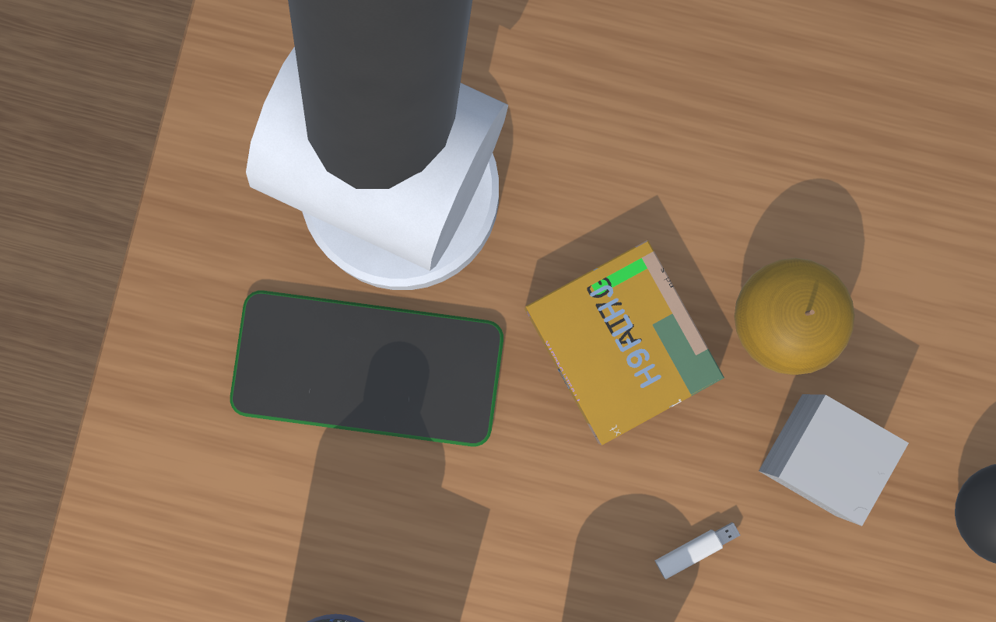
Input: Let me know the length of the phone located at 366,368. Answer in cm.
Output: Approx. 15.1 centimetres.
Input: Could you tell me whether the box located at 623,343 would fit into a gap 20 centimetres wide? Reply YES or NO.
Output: YES.
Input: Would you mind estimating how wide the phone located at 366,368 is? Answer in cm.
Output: Approx. 7.2 centimetres.
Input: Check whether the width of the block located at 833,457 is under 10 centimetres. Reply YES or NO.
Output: YES.
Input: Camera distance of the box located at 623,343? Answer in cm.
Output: Approx. 69.9 centimetres.
